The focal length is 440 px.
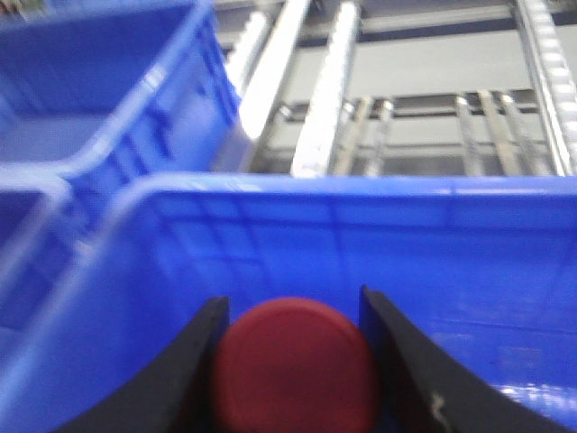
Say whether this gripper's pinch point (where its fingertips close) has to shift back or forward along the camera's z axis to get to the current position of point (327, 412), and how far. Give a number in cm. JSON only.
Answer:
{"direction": "back", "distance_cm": 2.7}

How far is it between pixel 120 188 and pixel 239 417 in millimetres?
331

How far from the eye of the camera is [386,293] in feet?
1.13

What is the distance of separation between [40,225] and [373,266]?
0.23 metres

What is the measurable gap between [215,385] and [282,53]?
0.69 m

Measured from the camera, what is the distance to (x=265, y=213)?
30.1cm

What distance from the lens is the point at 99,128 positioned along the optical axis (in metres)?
0.69

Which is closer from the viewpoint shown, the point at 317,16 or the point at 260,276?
the point at 260,276

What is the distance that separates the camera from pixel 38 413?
23.1 centimetres

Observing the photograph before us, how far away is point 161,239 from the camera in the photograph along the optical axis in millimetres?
331

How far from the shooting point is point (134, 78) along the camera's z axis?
2.147 feet

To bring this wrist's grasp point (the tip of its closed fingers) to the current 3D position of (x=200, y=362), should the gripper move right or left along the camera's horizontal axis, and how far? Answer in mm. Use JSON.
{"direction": "left", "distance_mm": 19}

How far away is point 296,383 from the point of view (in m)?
0.09

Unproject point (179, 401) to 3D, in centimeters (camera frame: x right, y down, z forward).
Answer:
(-1.7, 3.1, 7.0)

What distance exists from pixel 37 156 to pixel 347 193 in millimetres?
568

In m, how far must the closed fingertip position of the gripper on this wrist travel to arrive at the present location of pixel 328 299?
0.26

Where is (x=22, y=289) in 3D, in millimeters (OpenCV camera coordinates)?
(-168, 53, 286)

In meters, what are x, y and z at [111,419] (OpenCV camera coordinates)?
(-0.025, 0.031, 0.065)

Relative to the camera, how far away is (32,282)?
11.59 inches

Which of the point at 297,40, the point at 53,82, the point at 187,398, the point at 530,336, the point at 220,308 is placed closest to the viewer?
the point at 187,398

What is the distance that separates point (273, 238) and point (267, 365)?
0.23m

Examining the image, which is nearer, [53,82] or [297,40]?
[53,82]

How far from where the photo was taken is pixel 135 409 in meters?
0.07

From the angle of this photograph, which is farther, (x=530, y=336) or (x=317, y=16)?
(x=317, y=16)

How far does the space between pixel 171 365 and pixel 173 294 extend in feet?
0.94

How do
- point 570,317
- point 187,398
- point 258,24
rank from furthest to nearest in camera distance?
point 258,24, point 570,317, point 187,398

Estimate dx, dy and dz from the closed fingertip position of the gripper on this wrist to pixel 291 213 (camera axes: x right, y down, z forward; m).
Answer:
(0.001, -0.027, 0.179)
